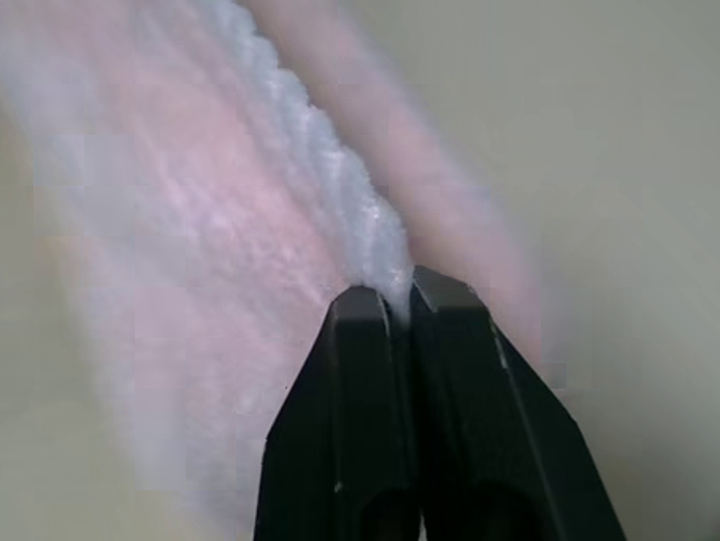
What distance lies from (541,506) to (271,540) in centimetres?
2.5

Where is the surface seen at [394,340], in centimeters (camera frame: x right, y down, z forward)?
(0.4, 0.9, 7.9)

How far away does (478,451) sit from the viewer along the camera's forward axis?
2.40 inches

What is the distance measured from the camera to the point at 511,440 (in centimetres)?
6.2

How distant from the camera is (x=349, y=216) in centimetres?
9.4

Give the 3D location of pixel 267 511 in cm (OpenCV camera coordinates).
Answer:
(-0.9, 2.3, 5.9)

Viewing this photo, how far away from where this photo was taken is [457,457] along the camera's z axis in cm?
6.1

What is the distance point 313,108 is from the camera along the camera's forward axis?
0.329 ft

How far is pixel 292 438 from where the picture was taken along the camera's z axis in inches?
2.56

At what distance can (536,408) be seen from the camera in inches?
2.62

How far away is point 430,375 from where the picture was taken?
70 mm

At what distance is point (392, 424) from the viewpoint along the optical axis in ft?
0.207

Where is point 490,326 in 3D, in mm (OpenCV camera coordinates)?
(15, 6, 74)

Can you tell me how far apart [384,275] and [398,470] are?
33 millimetres
